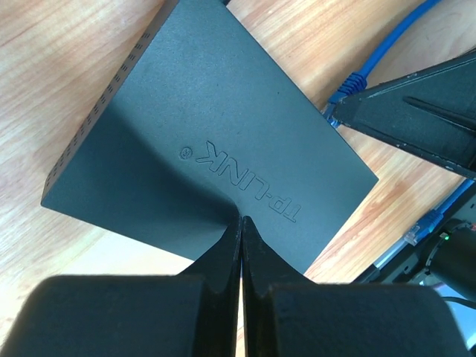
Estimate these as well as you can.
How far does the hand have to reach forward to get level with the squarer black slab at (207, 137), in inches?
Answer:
~0.5 inches
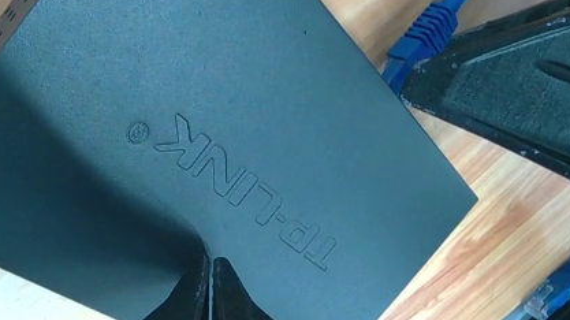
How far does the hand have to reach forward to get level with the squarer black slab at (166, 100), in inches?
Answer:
~0.6 inches
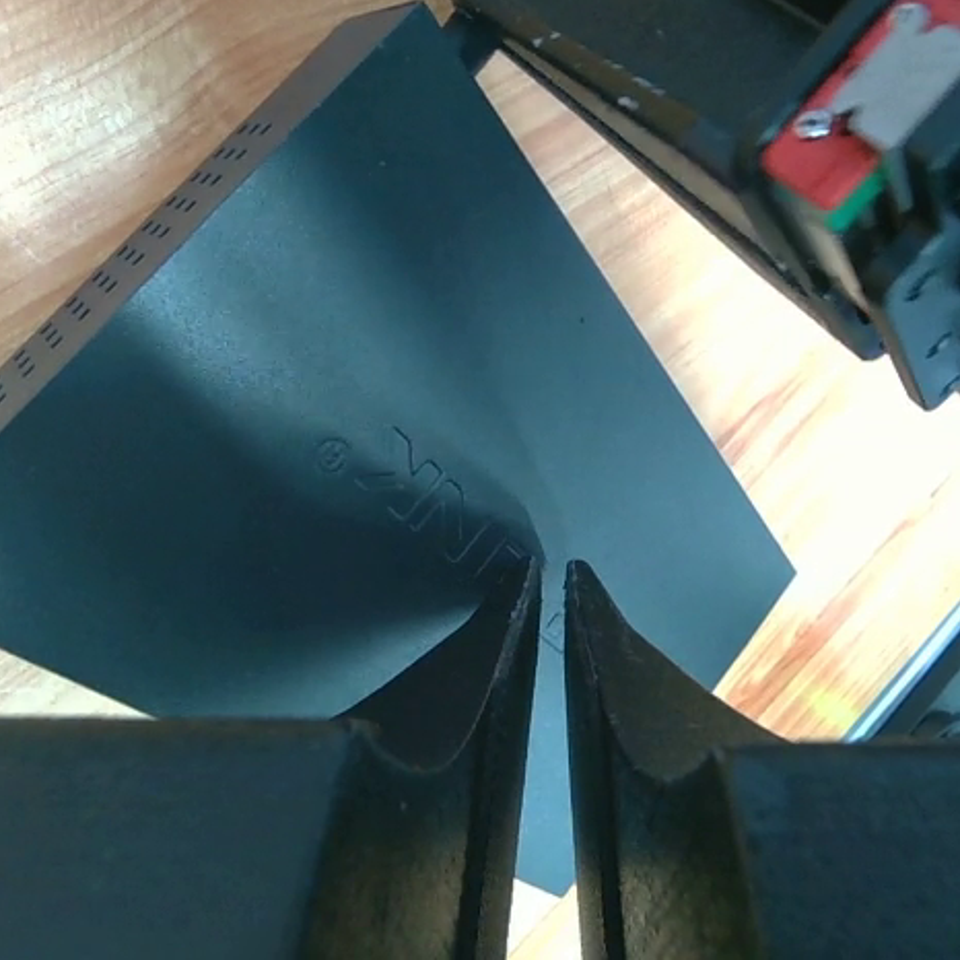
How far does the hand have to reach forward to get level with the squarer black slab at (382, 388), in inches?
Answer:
~0.4 inches
